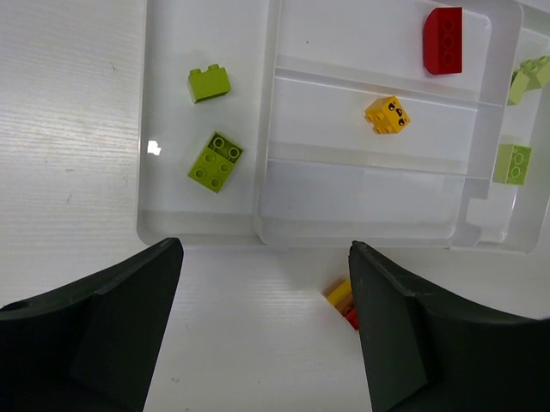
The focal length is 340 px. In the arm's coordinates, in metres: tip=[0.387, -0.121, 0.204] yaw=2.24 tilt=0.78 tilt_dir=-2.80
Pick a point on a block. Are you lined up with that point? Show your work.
Block: at (212, 167)
Going straight down, the gripper lands at: (210, 198)
Error right in the image ≈ 0.000 m
Error up in the image ≈ 0.029 m
Image right, in the arm's axes = (cos(yaw), sin(yaw)) = (cos(2.24), sin(2.24)) = (-0.620, 0.784)
Image up, in the arm's axes = (-sin(yaw), cos(yaw)) = (-0.784, -0.620)
Move = error right × image right + error up × image up = 0.000 × (-0.620, 0.784) + 0.029 × (-0.784, -0.620) = (-0.023, -0.018) m
Target = tip + move = (0.387, -0.121) + (-0.023, -0.018) = (0.364, -0.139) m
Distance to move = √((-0.023)² + (-0.018)²) = 0.029 m
Lined up (within 0.02 m)? 0.029 ≥ 0.02, so no
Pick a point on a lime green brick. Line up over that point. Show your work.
Lime green brick: at (512, 158)
Going straight down, the gripper lands at: (210, 198)
Error right in the image ≈ 0.356 m
Error up in the image ≈ 0.040 m
Image right, in the arm's axes = (cos(yaw), sin(yaw)) = (cos(2.24), sin(2.24)) = (-0.620, 0.784)
Image up, in the arm's axes = (-sin(yaw), cos(yaw)) = (-0.784, -0.620)
Move = error right × image right + error up × image up = 0.356 × (-0.620, 0.784) + 0.040 × (-0.784, -0.620) = (-0.252, 0.254) m
Target = tip + move = (0.387, -0.121) + (-0.252, 0.254) = (0.135, 0.133) m
Distance to move = √((-0.252)² + 0.254²) = 0.358 m
Lined up already (within 0.02 m)? 0.358 ≥ 0.02, so no
